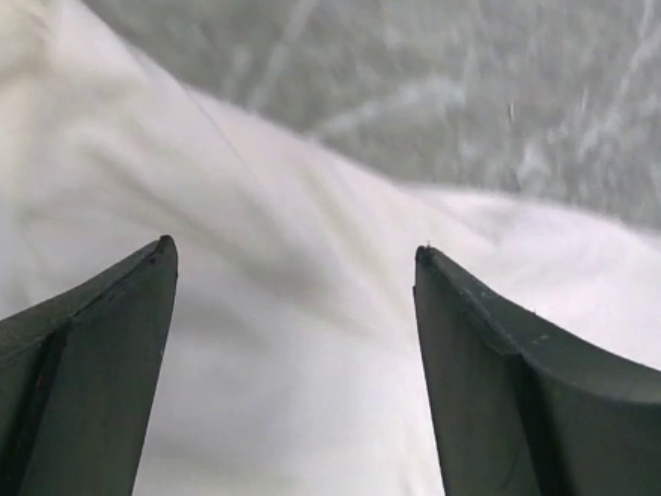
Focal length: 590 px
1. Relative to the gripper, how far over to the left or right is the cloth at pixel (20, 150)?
Left 3.6 in
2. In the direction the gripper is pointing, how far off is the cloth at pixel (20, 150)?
Roughly 1.9 in
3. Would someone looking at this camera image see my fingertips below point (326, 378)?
No
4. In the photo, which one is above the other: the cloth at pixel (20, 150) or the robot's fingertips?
The cloth at pixel (20, 150)
